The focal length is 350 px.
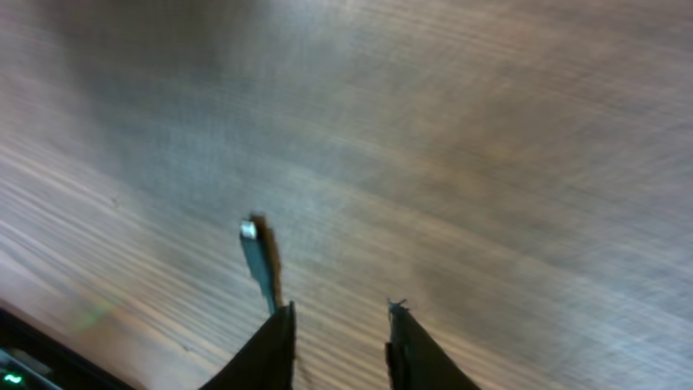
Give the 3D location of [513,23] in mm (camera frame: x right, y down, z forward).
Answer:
(43, -43, 88)

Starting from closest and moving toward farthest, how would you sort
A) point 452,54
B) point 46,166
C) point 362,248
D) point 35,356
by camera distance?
point 452,54 → point 362,248 → point 46,166 → point 35,356

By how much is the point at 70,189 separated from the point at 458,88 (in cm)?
21.4

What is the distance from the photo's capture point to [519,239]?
112 millimetres

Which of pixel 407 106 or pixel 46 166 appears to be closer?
pixel 407 106

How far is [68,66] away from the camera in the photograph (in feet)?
0.508

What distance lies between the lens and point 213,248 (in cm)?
17.3

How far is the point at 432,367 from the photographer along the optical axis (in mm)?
62

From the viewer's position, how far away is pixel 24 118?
185 millimetres

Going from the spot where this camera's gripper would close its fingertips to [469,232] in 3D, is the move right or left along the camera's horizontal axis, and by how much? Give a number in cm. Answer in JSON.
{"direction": "right", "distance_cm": 4.2}

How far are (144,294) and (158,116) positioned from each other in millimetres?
129

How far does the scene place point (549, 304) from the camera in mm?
118

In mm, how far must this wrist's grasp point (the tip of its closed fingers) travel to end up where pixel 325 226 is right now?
50

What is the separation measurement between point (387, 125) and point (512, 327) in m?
0.087

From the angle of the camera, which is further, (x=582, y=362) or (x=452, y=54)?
(x=582, y=362)

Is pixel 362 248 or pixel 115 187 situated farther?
pixel 115 187

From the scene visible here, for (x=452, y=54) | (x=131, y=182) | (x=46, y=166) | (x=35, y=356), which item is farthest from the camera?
(x=35, y=356)

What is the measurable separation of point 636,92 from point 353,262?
10.3 cm

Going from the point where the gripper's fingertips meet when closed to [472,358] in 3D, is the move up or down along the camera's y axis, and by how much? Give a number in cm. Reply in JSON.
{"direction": "down", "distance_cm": 3.1}

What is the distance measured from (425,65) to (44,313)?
375 millimetres

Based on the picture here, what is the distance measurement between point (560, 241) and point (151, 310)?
0.233 m

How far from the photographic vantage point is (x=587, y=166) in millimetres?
95

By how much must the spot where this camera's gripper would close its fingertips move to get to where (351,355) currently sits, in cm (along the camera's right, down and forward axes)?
(0.4, 4.3, 7.4)

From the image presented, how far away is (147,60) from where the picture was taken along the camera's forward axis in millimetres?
137

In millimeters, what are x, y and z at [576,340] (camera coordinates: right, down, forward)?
(80, 51, 120)

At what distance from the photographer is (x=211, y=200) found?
15.8 cm

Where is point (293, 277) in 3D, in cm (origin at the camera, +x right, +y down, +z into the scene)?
(-2.2, 3.8, 16.0)
